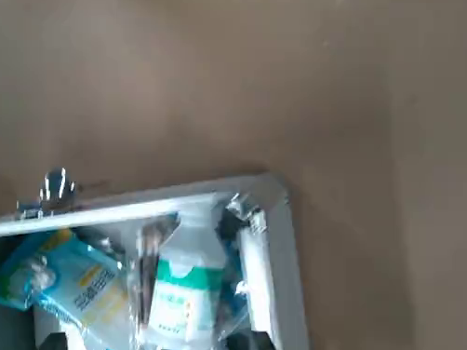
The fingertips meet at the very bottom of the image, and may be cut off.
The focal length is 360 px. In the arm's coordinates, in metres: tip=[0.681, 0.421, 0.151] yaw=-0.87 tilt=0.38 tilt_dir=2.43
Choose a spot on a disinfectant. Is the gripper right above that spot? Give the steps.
Disinfectant: at (184, 293)
Spot straight below the gripper: (213, 280)
Error right in the picture ≈ -0.015 m
Error up in the picture ≈ -0.007 m
Picture right, in the arm's axes = (cos(yaw), sin(yaw)) = (cos(-0.87), sin(-0.87)) = (0.645, -0.764)
Picture up, in the arm's axes = (-sin(yaw), cos(yaw)) = (0.764, 0.645)
Move = error right · picture right + error up · picture up = -0.015 · (0.645, -0.764) + (-0.007) · (0.764, 0.645) = (-0.015, 0.007) m
Goal = tip + move = (0.681, 0.421) + (-0.015, 0.007) = (0.666, 0.428) m
Distance to move = √((-0.015)² + 0.007²) = 0.017 m
Lined up (within 0.02 m)? 0.017 < 0.02, so yes
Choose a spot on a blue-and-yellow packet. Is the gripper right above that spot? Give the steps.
Blue-and-yellow packet: at (73, 284)
Spot straight below the gripper: (213, 280)
Error right in the picture ≈ -0.123 m
Error up in the picture ≈ -0.026 m
Picture right, in the arm's axes = (cos(yaw), sin(yaw)) = (cos(-0.87), sin(-0.87)) = (0.645, -0.764)
Picture up, in the arm's axes = (-sin(yaw), cos(yaw)) = (0.764, 0.645)
Move = error right · picture right + error up · picture up = -0.123 · (0.645, -0.764) + (-0.026) · (0.764, 0.645) = (-0.099, 0.077) m
Goal = tip + move = (0.681, 0.421) + (-0.099, 0.077) = (0.582, 0.498) m
Distance to move = √((-0.099)² + 0.077²) = 0.125 m
Lined up (within 0.02 m)? 0.125 ≥ 0.02, so no
